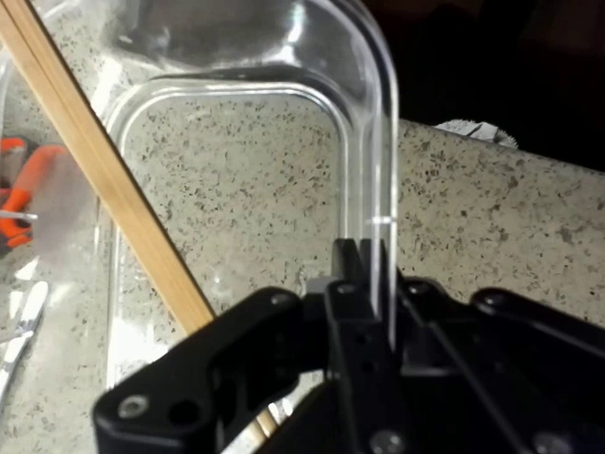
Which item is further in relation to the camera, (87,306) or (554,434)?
(87,306)

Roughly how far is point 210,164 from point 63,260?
0.12 m

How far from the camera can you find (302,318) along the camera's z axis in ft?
0.40

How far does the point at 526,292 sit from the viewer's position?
0.898ft

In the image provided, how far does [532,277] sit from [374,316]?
201mm

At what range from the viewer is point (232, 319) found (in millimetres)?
112

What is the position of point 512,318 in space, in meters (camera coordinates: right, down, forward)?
(0.052, 0.023, 0.118)

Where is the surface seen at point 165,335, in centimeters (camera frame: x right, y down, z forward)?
(-8.9, 7.1, 29.5)

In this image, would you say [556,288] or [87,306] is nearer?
[556,288]

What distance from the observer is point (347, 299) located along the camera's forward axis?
4.90 inches

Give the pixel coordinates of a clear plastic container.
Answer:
[368, 120]

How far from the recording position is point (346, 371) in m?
0.09

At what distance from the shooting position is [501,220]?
0.930 feet

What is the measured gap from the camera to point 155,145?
32.4 centimetres

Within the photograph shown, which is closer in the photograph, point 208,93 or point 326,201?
point 326,201

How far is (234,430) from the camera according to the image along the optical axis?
0.10m

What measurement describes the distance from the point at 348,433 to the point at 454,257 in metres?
0.23

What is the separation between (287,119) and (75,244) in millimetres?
171
